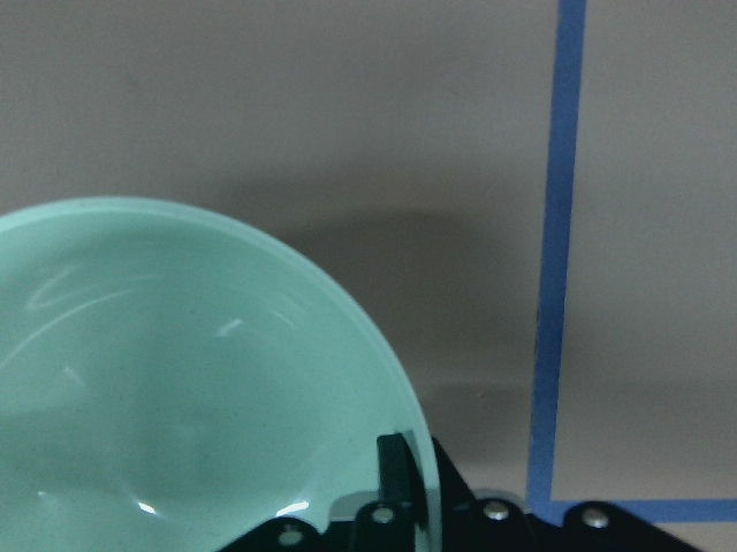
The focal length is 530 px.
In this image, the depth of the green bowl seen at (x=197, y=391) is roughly 17.7 cm.
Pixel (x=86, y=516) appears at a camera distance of 17.4 cm.
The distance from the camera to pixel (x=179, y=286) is 16.5 cm.
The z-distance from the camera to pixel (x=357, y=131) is 17.9 cm.
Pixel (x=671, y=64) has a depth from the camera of 18.2 cm.
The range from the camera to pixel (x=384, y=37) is 17.6 cm.
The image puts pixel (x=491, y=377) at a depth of 19.2 cm.
